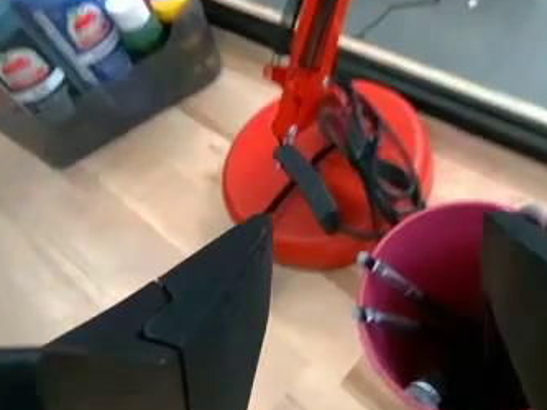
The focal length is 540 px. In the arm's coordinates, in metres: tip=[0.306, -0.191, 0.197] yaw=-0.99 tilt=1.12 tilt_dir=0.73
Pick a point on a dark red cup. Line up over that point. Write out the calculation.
Dark red cup: at (459, 335)
Spot straight below the gripper: below the picture
Gap right in the picture ≈ 0.003 m
Gap up in the picture ≈ 0.029 m
Picture right, in the arm's axes = (cos(yaw), sin(yaw)) = (cos(-0.99), sin(-0.99)) = (0.549, -0.836)
Picture up, in the arm's axes = (-sin(yaw), cos(yaw)) = (0.836, 0.549)
Move = gap right * picture right + gap up * picture up = 0.003 * (0.549, -0.836) + 0.029 * (0.836, 0.549) = (0.026, 0.013) m
Target = tip + move = (0.306, -0.191) + (0.026, 0.013) = (0.332, -0.178) m
Length of the move = sqrt(0.026^2 + 0.013^2) = 0.029 m
Lined up before moving (within 0.02 m)? 0.029 >= 0.02, so no
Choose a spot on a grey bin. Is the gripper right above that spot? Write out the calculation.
Grey bin: at (112, 105)
Spot straight below the gripper: below the picture
Gap right in the picture ≈ -0.251 m
Gap up in the picture ≈ 0.257 m
Picture right, in the arm's axes = (cos(yaw), sin(yaw)) = (cos(-0.99), sin(-0.99)) = (0.549, -0.836)
Picture up, in the arm's axes = (-sin(yaw), cos(yaw)) = (0.836, 0.549)
Move = gap right * picture right + gap up * picture up = -0.251 * (0.549, -0.836) + 0.257 * (0.836, 0.549) = (0.077, 0.351) m
Target = tip + move = (0.306, -0.191) + (0.077, 0.351) = (0.383, 0.160) m
Length of the move = sqrt(0.077^2 + 0.351^2) = 0.359 m
Lined up (within 0.02 m)? 0.359 >= 0.02, so no
